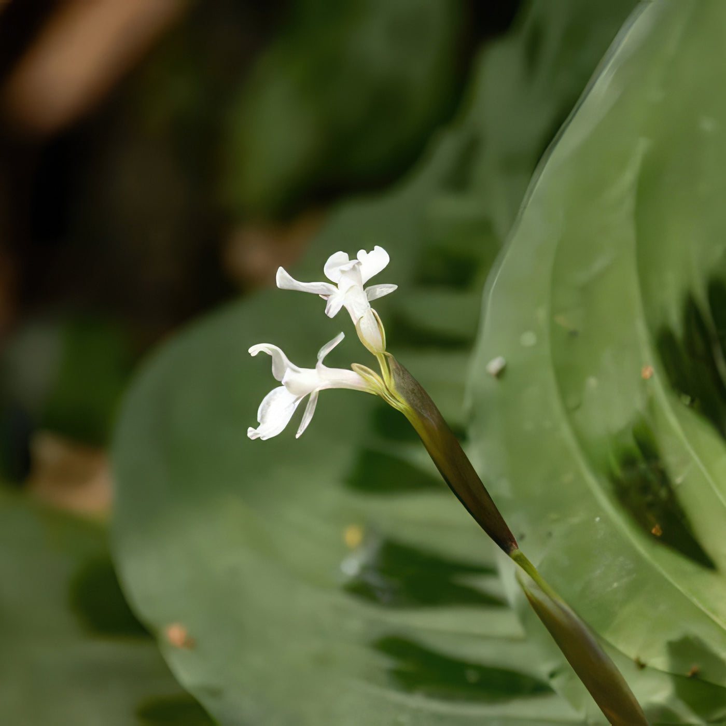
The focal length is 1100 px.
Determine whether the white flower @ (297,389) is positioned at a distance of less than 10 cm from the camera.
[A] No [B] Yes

A

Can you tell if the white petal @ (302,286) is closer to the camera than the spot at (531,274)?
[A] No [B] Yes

B

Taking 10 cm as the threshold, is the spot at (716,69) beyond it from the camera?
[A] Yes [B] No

A

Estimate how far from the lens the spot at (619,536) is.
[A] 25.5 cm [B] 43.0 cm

A

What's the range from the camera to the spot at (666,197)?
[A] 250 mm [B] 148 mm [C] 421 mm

A

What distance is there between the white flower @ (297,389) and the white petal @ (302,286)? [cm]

2.0 cm

